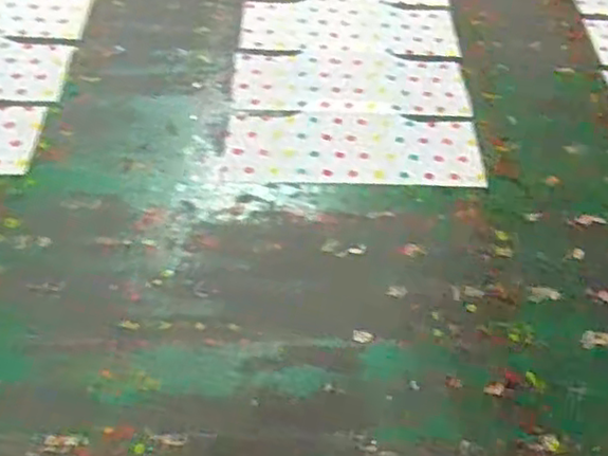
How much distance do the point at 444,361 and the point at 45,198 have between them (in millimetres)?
428

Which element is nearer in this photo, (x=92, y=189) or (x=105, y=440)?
(x=105, y=440)

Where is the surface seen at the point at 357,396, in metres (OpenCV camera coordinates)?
(0.047, 0.143, 0.611)

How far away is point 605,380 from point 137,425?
0.413 m

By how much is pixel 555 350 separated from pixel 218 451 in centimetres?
31.8

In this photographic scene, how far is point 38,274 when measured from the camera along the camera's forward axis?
2.242 feet

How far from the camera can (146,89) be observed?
86.4 centimetres

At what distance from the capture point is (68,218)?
725 mm

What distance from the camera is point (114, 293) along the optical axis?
67.4cm

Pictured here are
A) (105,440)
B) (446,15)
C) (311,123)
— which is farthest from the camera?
(446,15)

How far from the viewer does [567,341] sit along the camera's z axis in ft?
2.179

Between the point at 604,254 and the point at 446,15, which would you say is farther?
the point at 446,15

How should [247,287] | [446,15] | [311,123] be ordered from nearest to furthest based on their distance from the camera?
[247,287] → [311,123] → [446,15]

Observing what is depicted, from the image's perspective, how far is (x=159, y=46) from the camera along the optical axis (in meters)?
0.926

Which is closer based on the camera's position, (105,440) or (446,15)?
(105,440)

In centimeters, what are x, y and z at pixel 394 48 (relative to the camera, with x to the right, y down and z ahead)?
(12.4, -24.3, 95.0)

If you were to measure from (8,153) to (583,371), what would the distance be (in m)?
0.626

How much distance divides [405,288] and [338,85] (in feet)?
1.049

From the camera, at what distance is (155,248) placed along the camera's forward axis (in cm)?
71.0

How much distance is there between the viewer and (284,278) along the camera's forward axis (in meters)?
0.688

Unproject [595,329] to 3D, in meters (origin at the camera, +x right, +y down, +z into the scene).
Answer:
(0.281, 0.098, 0.672)

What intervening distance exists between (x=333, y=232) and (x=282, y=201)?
6.8cm

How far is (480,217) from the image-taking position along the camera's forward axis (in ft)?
2.463
